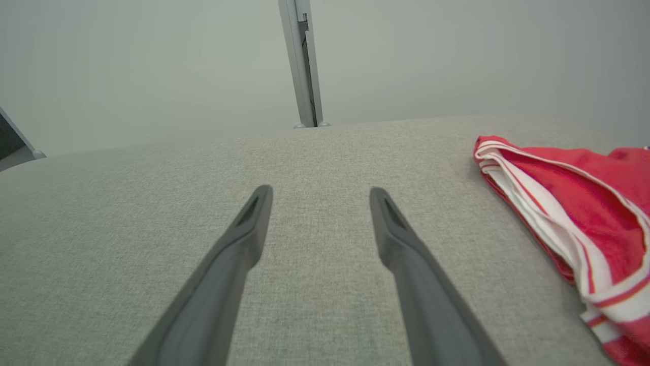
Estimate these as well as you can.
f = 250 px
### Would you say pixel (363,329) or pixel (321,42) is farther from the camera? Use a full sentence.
Between pixel (363,329) and pixel (321,42), the object deeper in the scene is pixel (321,42).

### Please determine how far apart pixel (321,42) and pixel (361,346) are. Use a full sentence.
The straight-line distance between pixel (321,42) and pixel (361,346) is 60.8 centimetres.

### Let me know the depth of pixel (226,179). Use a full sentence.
Pixel (226,179) appears at a camera distance of 28.5 centimetres.

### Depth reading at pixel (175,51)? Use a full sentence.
Pixel (175,51) has a depth from the camera of 60.6 centimetres.

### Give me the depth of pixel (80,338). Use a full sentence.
Seen from the camera, pixel (80,338) lies at a depth of 15.6 centimetres.

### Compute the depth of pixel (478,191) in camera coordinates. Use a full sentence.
The distance from the camera to pixel (478,191) is 22.4 centimetres.

